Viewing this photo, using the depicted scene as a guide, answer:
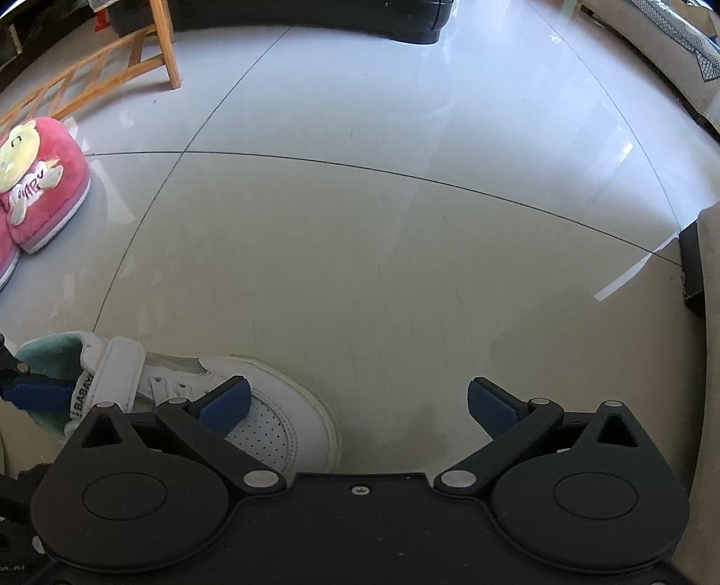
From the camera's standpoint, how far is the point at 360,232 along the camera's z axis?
23.4 centimetres

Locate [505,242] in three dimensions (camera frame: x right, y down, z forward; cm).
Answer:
(11.2, -4.5, 24.1)

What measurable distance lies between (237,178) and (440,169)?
170 mm

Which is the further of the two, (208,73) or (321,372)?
(208,73)

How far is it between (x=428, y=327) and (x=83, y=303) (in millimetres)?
258

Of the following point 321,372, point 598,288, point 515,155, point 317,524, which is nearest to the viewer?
point 317,524

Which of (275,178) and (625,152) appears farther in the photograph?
(625,152)

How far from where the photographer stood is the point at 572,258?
24.3 cm

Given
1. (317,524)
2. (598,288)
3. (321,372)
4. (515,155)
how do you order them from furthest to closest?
(515,155)
(598,288)
(321,372)
(317,524)

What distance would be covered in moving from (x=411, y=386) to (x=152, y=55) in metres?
0.588

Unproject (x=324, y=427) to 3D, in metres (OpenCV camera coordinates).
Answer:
(-0.017, 0.060, 0.153)

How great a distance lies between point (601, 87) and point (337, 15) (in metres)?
0.504

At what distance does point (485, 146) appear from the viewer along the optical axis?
0.288 metres

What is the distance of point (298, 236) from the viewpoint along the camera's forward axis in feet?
0.754

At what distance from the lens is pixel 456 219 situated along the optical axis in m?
0.246

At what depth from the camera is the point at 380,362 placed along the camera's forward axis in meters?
0.199

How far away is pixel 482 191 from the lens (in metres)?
0.261

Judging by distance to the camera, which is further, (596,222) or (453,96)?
(453,96)

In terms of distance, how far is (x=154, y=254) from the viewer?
0.218 metres

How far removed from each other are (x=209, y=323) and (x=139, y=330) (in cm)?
5.4

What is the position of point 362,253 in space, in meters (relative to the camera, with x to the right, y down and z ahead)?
(0.001, -0.032, 0.228)

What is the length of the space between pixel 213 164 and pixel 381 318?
0.196 metres

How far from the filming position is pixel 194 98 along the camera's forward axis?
29.9 centimetres
